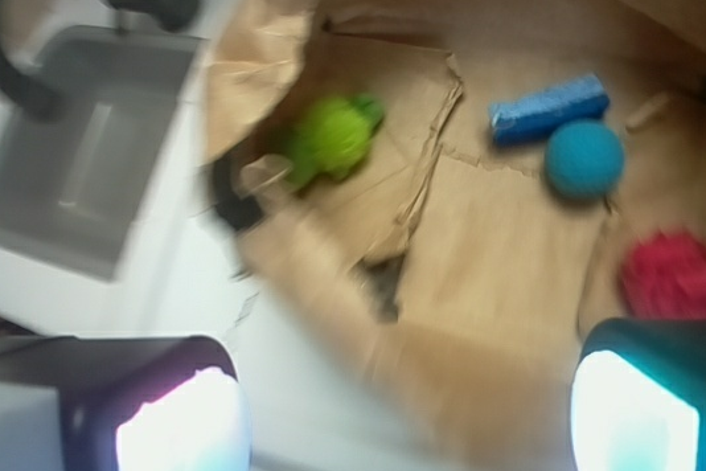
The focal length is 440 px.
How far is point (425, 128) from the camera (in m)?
0.27
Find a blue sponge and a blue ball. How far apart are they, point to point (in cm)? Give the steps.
Blue sponge: pixel (529, 118), depth: about 23.8 cm
Blue ball: pixel (585, 154), depth: about 22.1 cm
Difference across the image: about 3.2 cm
Depth difference = 23.8 - 22.1 = 1.7 cm
Distance = sqrt(difference across the image^2 + depth difference^2) = sqrt(3.2^2 + 1.7^2) = 3.6 cm
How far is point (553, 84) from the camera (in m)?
0.27
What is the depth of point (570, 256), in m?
0.25
